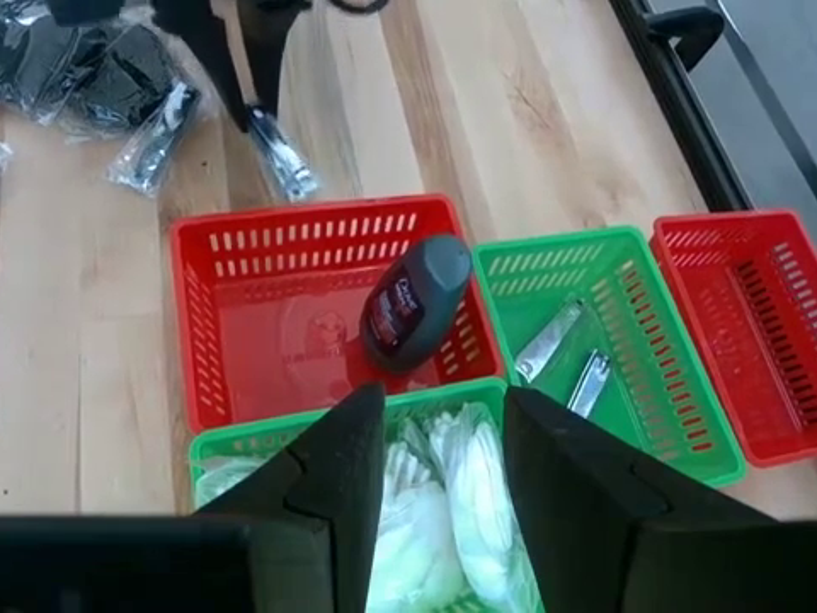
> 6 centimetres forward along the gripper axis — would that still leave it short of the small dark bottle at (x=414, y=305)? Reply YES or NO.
YES
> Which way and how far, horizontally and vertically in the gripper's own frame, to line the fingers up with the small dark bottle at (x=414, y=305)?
left 0.1 centimetres; down 3.0 centimetres
